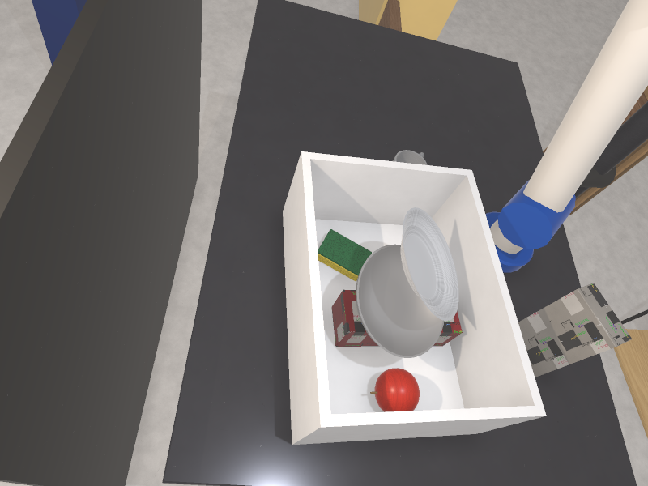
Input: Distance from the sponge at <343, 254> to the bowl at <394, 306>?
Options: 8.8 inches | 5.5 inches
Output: 5.5 inches
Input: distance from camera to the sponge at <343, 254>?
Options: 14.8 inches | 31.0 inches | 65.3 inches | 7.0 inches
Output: 31.0 inches
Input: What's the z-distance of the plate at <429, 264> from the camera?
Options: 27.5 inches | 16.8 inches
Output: 27.5 inches
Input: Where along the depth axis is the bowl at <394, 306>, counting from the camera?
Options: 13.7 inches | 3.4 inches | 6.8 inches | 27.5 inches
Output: 27.5 inches
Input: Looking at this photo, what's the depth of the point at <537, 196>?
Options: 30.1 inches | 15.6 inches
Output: 30.1 inches
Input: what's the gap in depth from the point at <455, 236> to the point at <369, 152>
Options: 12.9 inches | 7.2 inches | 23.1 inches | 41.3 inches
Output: 7.2 inches
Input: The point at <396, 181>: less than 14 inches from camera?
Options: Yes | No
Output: No
